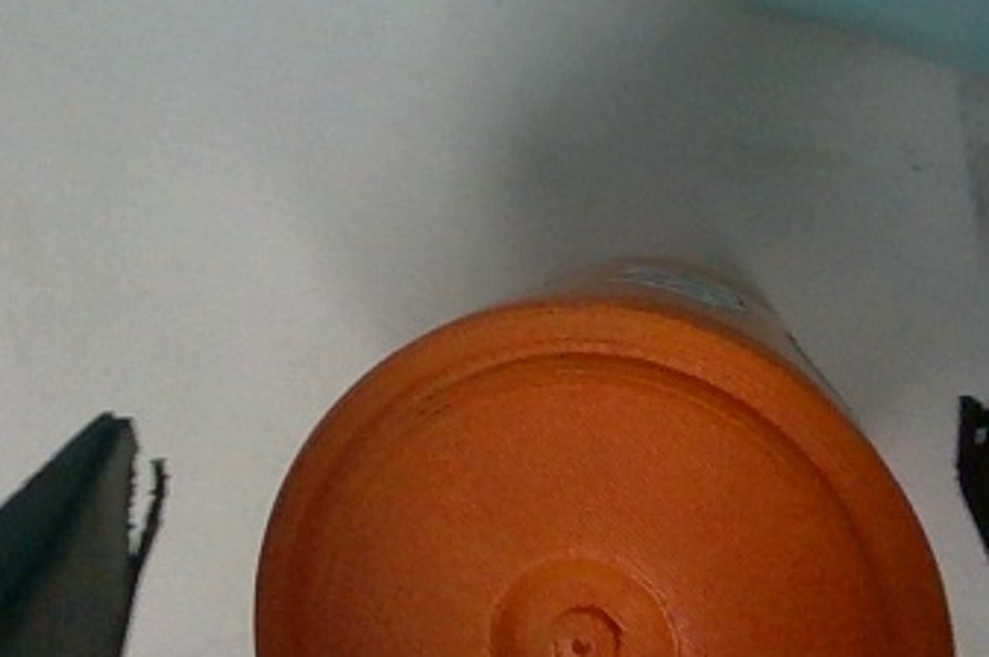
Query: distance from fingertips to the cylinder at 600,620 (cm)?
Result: ~2.5 cm.
